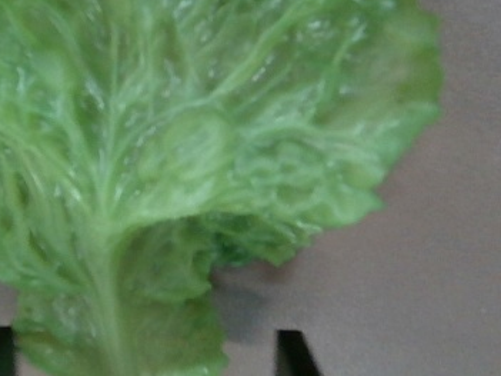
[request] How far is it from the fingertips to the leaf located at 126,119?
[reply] 8.7 cm
